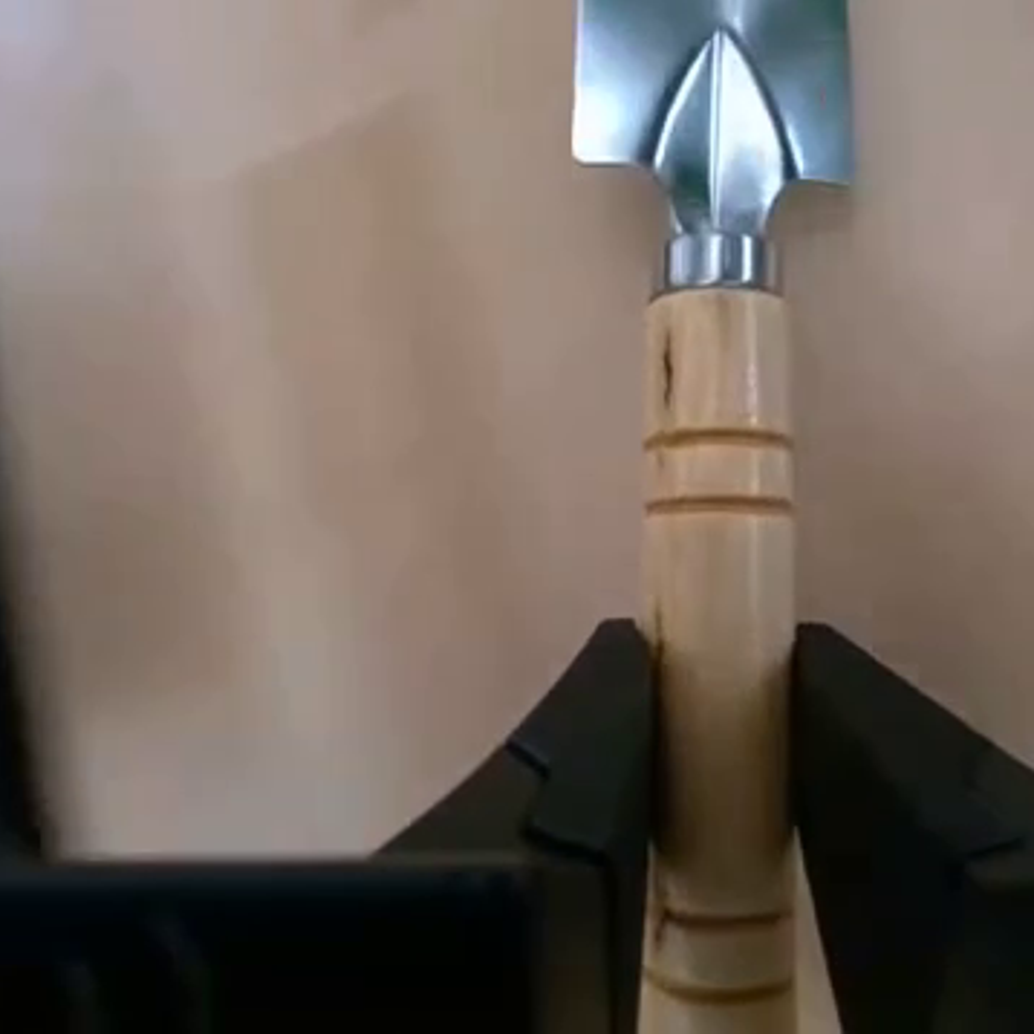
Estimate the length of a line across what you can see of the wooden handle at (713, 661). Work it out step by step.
True size ≈ 1.3 cm
Opposite edges: (657, 661), (787, 661)
Size in the image = 787 - 657 = 130 px
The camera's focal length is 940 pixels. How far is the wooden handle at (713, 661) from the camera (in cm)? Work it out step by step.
Distance = focal length × true size / size in the image = 940 × 1.3 / 130 = 9.4 cm
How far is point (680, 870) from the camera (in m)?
0.092
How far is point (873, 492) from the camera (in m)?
0.119
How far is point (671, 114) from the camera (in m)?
0.105
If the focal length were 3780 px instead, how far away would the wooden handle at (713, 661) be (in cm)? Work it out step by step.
Distance = focal length × true size / size in the image = 3780 × 1.3 / 130 = 37.8 cm
